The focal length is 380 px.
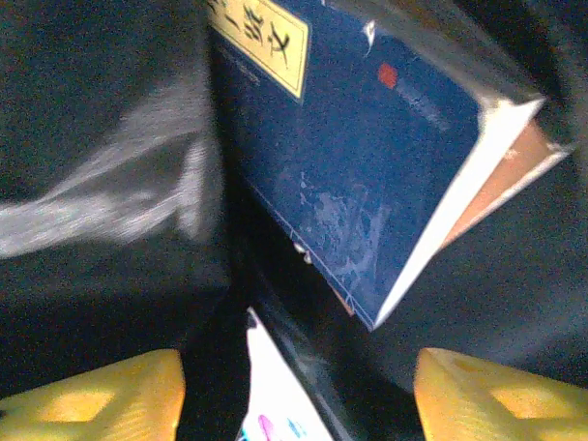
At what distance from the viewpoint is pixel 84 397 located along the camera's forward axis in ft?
0.232

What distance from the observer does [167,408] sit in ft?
0.277

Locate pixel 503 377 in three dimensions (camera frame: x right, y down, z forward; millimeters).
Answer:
(41, 31, 72)

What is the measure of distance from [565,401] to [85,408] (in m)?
0.088

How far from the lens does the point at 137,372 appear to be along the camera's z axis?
7.7cm

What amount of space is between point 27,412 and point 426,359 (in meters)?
0.080

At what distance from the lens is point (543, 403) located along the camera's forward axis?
0.224ft

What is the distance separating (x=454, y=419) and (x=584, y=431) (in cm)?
2.2

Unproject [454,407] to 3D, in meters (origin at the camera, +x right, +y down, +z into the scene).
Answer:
(0.031, 0.037, 0.073)

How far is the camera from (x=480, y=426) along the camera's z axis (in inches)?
2.47

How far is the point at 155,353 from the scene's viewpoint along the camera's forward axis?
8.6cm

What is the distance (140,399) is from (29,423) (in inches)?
0.68

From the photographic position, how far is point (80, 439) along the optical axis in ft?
0.181

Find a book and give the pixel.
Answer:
(369,186)

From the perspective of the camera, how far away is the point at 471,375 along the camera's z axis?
0.074 metres
